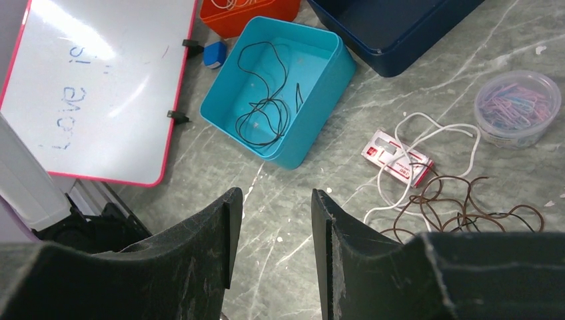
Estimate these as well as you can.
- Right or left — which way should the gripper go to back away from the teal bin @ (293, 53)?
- left
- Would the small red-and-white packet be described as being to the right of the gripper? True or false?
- true
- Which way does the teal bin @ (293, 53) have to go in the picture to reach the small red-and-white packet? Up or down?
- down
